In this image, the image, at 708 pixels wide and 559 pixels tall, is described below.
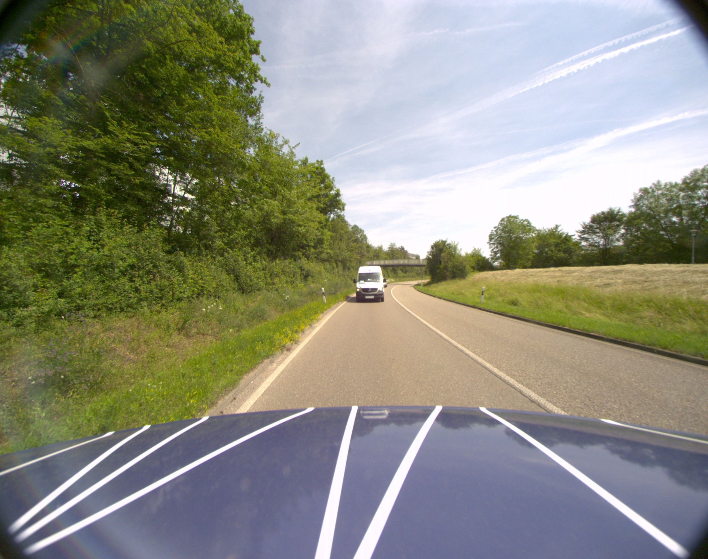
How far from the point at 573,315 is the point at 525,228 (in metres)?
40.1

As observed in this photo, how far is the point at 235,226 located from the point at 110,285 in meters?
8.09

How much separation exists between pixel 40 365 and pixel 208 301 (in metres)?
6.04

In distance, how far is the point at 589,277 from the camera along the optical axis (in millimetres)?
15256

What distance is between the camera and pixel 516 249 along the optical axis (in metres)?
43.5

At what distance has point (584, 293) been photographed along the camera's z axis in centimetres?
1199

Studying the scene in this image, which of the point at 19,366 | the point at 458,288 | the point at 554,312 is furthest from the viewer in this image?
the point at 458,288

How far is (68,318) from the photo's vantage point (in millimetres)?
4716

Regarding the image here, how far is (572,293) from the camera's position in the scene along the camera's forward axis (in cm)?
1239

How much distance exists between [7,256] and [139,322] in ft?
7.40

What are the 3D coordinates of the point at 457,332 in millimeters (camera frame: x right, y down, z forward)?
(3201, 1582, 7810)

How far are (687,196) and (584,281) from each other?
28.2 meters

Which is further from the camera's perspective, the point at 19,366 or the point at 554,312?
the point at 554,312

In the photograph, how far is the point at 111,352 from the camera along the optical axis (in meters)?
4.47

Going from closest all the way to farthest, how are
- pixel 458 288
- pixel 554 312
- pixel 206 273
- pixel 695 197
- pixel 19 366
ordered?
pixel 19 366 < pixel 206 273 < pixel 554 312 < pixel 458 288 < pixel 695 197

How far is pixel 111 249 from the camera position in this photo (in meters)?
5.86

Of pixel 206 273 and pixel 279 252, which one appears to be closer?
pixel 206 273

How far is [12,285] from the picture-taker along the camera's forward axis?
3956mm

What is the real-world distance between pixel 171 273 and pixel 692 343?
1392cm

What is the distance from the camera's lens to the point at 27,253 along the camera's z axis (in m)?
4.89

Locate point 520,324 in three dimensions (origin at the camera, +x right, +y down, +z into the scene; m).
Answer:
(6.12, 1.55, 9.24)

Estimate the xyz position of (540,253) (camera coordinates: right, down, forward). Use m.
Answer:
(41.49, -6.52, 55.59)

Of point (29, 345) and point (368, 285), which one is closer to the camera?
point (29, 345)
